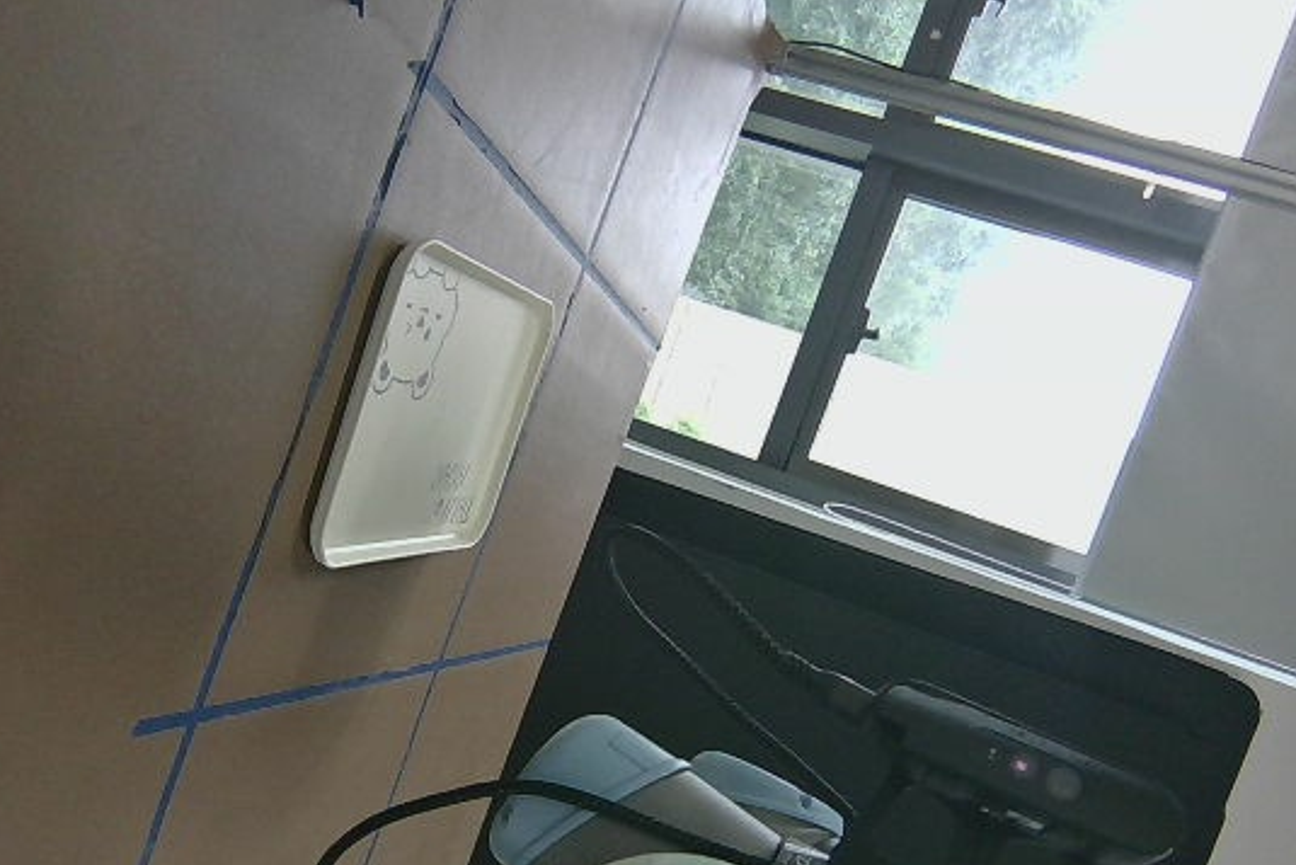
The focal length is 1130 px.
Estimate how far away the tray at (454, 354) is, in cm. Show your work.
Physical size: about 22.1 cm
Edges: (386, 558), (483, 268)
Size in the image = sqrt((483 - 386)^2 + (558 - 268)^2) = 306 px
Distance from the camera = focal length * physical size / size in the image = 1130 * 22.1 / 306 = 81.6 cm
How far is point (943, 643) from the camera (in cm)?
210.8
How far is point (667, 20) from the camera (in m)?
1.004
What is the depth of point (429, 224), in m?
0.717
